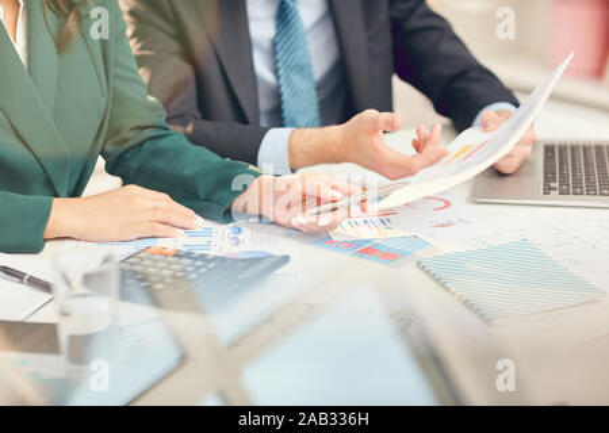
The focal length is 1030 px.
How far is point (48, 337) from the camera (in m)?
0.844
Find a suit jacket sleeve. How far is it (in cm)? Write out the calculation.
Location: (163, 146)
Edges: (111, 57), (228, 219)
Apparent span = sqrt((228 - 111)^2 + (219 - 57)^2) = 200 px
Physical span ≈ 22.8 cm
Depth = focal length * physical span / apparent span = 1030 * 22.8 / 200 = 117.4 cm
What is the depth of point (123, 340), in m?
0.849
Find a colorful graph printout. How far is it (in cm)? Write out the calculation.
Location: (379, 249)
Edges: (314, 244), (428, 248)
Apparent span = sqrt((428 - 314)^2 + (248 - 244)^2) = 114 px
Physical span ≈ 11.1 cm
Depth = focal length * physical span / apparent span = 1030 * 11.1 / 114 = 100.3 cm
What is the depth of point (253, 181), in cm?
112.2
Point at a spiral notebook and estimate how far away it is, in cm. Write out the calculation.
Location: (509, 280)
Edges: (421, 268), (604, 292)
Apparent span = sqrt((604 - 421)^2 + (292 - 268)^2) = 185 px
Physical span ≈ 16.6 cm
Depth = focal length * physical span / apparent span = 1030 * 16.6 / 185 = 92.4 cm
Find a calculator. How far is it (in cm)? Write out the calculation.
Location: (190, 278)
Edges: (121, 282), (288, 261)
Apparent span = sqrt((288 - 121)^2 + (282 - 261)^2) = 168 px
Physical span ≈ 15.3 cm
Depth = focal length * physical span / apparent span = 1030 * 15.3 / 168 = 93.8 cm
